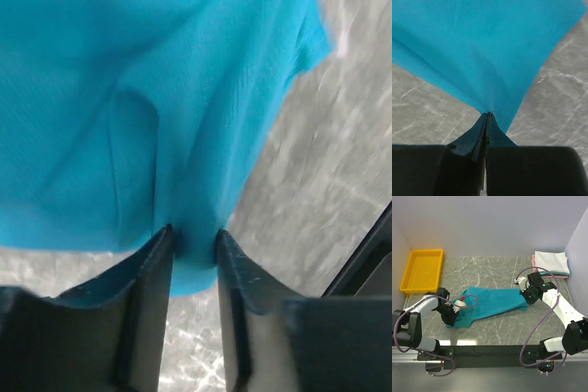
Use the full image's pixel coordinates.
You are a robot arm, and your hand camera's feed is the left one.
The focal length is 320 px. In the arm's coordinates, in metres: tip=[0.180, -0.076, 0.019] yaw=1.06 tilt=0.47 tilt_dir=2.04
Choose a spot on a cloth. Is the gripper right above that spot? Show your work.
Cloth: pixel (111, 122)
Where the gripper would land: (195, 236)
Offset right in the image ≈ -0.031 m
Offset up in the image ≈ 0.053 m
Image right, in the arm's axes = (cos(yaw), sin(yaw)) = (cos(1.06), sin(1.06)) = (0.489, 0.872)
Image up, in the arm's axes = (-sin(yaw), cos(yaw)) = (-0.872, 0.489)
Move = offset right × image right + offset up × image up = -0.031 × (0.489, 0.872) + 0.053 × (-0.872, 0.489) = (-0.061, -0.001) m
Goal = tip + move = (0.180, -0.076) + (-0.061, -0.001) = (0.119, -0.077) m
Distance to move = √((-0.061)² + (-0.001)²) = 0.061 m
Lined up (within 0.02 m)? 0.061 ≥ 0.02, so no
